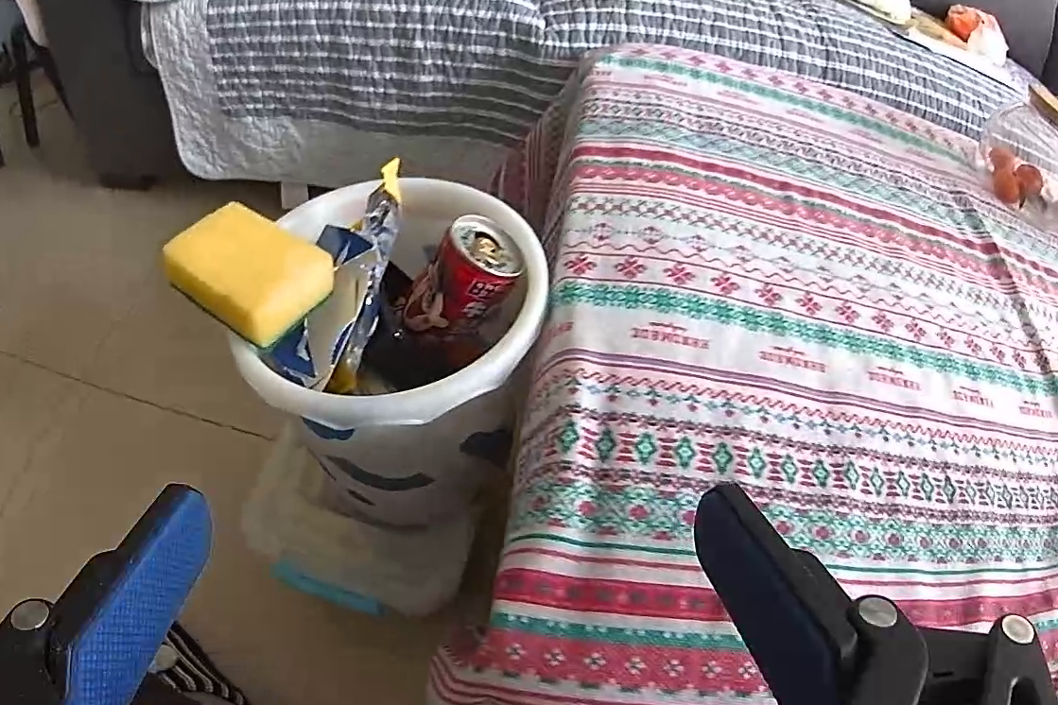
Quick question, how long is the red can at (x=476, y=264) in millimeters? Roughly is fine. 75 mm
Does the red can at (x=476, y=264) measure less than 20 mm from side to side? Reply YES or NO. NO
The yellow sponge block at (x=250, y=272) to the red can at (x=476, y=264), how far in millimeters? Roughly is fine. 119 mm
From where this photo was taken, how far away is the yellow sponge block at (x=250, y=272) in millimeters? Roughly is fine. 280 mm
